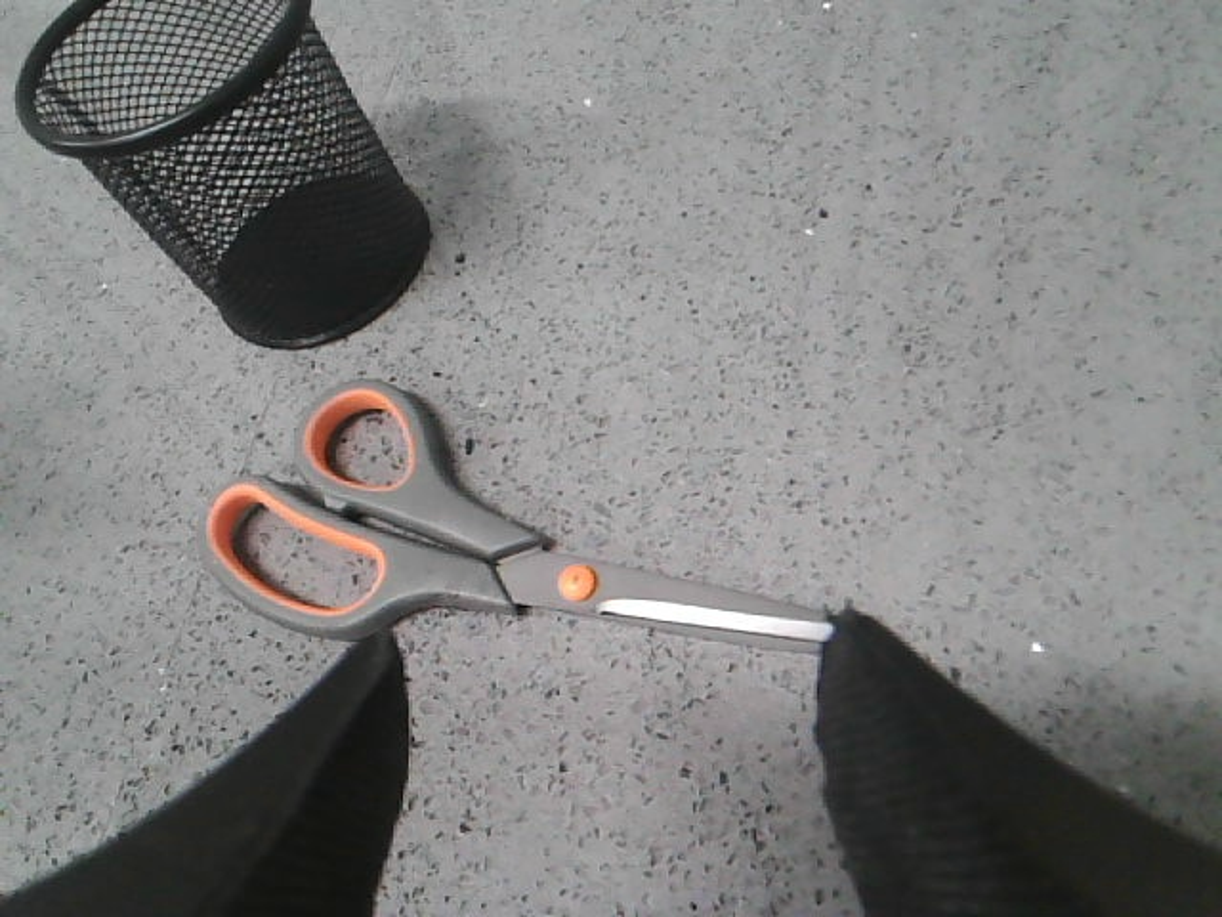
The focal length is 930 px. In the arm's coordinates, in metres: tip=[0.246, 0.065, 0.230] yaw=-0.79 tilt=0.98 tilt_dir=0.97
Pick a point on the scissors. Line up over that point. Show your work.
Scissors: pixel (461, 554)
Spot straight below the gripper: (766, 858)
Error right in the image ~ -0.073 m
Error up in the image ~ 0.080 m
Image right, in the arm's axes = (cos(yaw), sin(yaw)) = (cos(-0.79), sin(-0.79)) = (0.704, -0.710)
Image up, in the arm's axes = (-sin(yaw), cos(yaw)) = (0.710, 0.704)
Move = error right * image right + error up * image up = -0.073 * (0.704, -0.710) + 0.080 * (0.710, 0.704) = (0.005, 0.108) m
New position = tip + move = (0.246, 0.065) + (0.005, 0.108) = (0.251, 0.173) m
Distance to move = sqrt(0.005**2 + 0.108**2) = 0.108 m
Lined up before the move (within 0.02 m)? 0.108 >= 0.02, so no
